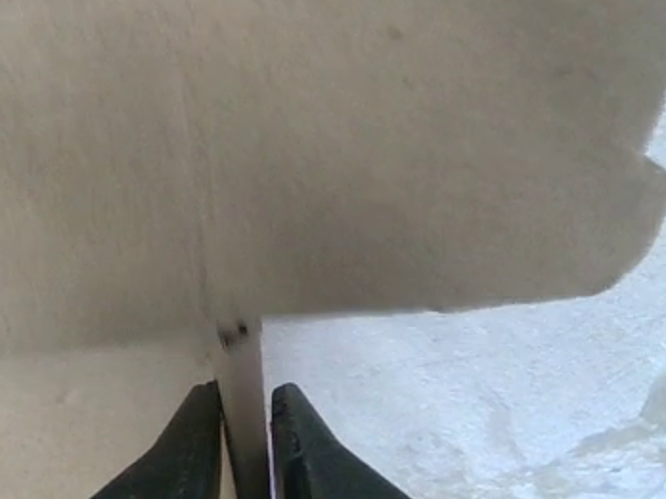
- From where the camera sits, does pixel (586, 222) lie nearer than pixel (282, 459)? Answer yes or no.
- no
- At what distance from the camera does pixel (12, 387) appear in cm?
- ~15.4 cm
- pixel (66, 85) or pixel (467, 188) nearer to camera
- pixel (66, 85)
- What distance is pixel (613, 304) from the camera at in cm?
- ~17.7 cm
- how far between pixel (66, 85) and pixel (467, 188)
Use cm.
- ~8.1 cm
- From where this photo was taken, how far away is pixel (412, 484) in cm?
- ~18.7 cm
